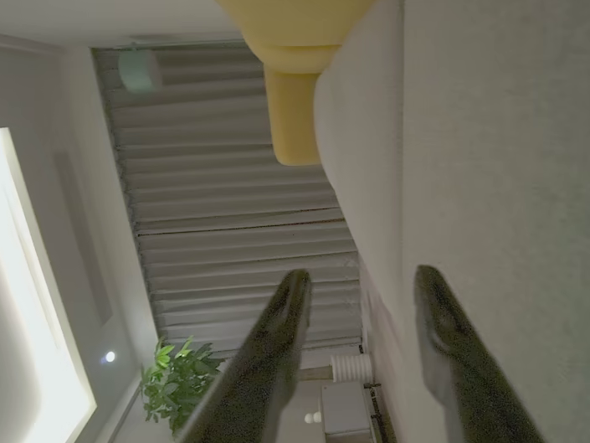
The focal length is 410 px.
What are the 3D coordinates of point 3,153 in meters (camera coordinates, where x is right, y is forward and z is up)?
(-1.843, 2.917, 0.426)

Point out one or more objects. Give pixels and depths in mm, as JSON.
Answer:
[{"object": "green plant", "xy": [176, 386], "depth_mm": 3313}]

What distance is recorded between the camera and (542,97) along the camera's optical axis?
0.150 meters

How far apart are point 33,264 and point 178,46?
1.979 metres

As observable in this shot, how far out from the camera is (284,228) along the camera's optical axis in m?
3.948

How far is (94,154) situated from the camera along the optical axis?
3767 millimetres

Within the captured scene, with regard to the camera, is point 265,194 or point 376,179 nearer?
point 376,179

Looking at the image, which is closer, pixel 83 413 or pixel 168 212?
pixel 83 413

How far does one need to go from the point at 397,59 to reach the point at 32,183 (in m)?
3.271

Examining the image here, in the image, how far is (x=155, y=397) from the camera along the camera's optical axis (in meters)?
3.415

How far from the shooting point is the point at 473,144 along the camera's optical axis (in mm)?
210

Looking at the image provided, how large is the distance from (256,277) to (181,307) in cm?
79.3

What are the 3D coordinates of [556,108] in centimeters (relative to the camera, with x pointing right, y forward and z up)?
(9.6, 14.2, 4.2)

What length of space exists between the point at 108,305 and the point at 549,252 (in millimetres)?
4298

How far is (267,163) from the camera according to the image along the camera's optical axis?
149.75 inches

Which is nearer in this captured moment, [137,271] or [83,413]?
[83,413]

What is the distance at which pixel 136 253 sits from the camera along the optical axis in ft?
13.070

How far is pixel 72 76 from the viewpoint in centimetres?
361.3
